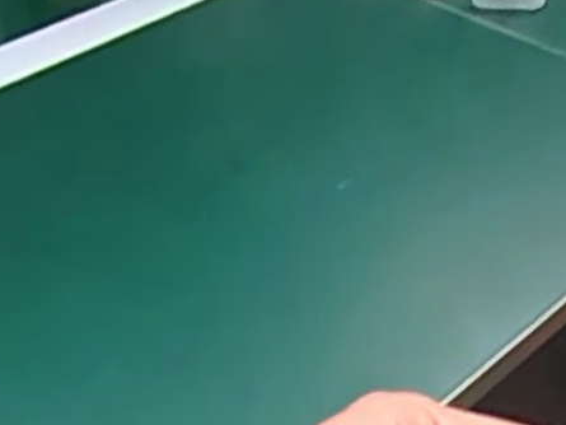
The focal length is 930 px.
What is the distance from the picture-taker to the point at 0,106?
48.8 cm

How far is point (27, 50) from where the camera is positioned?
558 millimetres

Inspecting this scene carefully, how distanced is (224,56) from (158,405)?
0.734 ft

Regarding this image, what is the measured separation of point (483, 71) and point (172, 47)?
8.05 inches

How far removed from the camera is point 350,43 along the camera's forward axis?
62.3 cm

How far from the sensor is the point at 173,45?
22.82 inches

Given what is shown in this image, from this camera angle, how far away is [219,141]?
23.99 inches

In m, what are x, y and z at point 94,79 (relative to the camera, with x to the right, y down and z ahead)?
(-0.106, -0.074, 0.521)

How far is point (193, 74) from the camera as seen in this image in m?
0.587

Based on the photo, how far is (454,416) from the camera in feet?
0.728

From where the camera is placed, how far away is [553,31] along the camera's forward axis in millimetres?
594

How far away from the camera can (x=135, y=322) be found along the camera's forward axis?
1.868 ft

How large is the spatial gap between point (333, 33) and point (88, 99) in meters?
0.185

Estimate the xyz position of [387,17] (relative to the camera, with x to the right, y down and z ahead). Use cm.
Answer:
(6.5, -12.5, 62.6)

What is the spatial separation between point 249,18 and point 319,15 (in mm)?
45

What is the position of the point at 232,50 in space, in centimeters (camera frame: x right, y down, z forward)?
(-3.3, -10.2, 60.0)
